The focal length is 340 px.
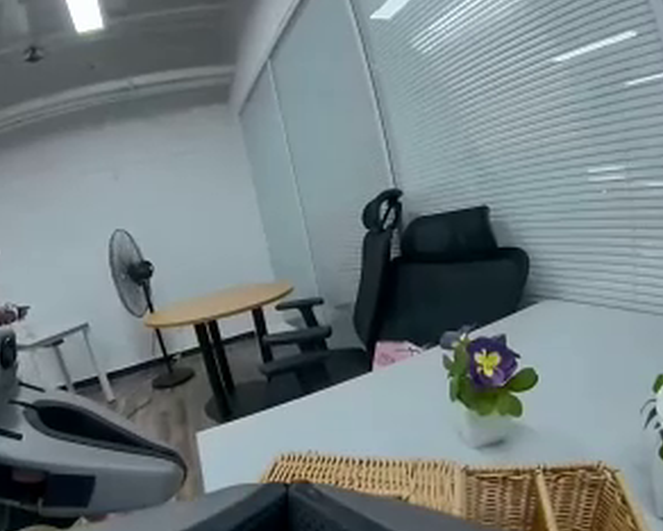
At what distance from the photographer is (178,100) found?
10.465 ft

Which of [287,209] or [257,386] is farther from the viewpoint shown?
[287,209]

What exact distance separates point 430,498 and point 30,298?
12.705 ft

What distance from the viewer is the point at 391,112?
1.431 metres

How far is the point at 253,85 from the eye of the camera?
9.087 feet

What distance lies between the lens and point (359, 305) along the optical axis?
60.00 inches

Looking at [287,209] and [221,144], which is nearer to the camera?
[287,209]

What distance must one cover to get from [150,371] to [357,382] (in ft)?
10.370

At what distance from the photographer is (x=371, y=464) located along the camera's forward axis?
0.276m

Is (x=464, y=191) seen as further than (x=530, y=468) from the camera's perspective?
Yes

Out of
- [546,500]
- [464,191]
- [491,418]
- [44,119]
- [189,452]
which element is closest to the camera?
[546,500]

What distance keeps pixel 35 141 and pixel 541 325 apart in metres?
4.144

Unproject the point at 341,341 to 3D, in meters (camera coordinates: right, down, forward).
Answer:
(0.076, 0.516, 2.301)

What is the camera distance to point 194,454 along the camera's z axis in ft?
5.388

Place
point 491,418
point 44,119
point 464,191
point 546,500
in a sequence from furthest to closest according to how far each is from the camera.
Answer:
point 44,119 → point 464,191 → point 491,418 → point 546,500

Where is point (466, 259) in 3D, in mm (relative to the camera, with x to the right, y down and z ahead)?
(438, -24, 1100)

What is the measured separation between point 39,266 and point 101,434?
3.690 m

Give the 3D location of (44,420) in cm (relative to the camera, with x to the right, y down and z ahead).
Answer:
(-15.6, 8.1, 13.6)

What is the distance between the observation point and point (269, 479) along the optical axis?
278 millimetres

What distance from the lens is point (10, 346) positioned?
13.0 cm

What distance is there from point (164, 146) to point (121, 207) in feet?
2.461

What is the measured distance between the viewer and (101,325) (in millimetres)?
2912

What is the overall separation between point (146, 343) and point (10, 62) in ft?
10.192
